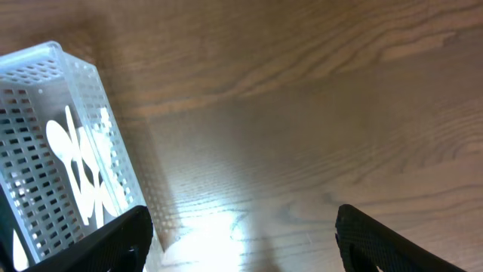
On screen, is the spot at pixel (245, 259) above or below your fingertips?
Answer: below
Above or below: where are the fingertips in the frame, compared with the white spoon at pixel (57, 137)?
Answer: below
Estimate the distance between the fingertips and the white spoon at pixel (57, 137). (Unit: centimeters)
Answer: approximately 37.2 cm
